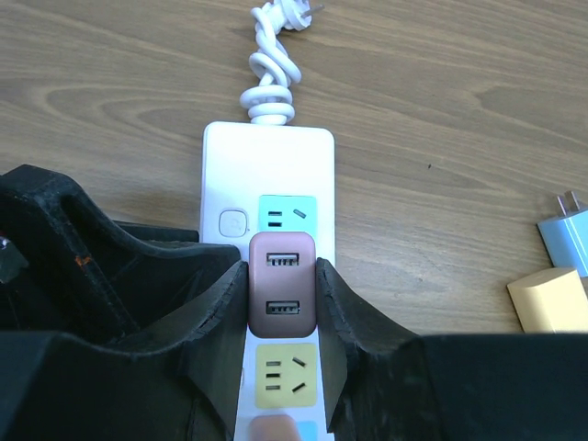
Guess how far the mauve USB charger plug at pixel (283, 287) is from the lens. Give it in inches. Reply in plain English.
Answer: The camera is separated from the mauve USB charger plug at pixel (283, 287) by 4.4in.
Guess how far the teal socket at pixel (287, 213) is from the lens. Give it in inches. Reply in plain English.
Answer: The camera is separated from the teal socket at pixel (287, 213) by 8.3in.
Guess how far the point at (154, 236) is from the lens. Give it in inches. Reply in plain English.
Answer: The camera is separated from the point at (154, 236) by 7.0in.
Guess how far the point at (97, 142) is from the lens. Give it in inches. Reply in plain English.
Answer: The camera is separated from the point at (97, 142) by 9.0in.
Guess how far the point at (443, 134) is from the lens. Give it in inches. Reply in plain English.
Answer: The camera is separated from the point at (443, 134) by 10.6in.
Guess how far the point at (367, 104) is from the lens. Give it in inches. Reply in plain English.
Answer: The camera is separated from the point at (367, 104) by 10.3in.
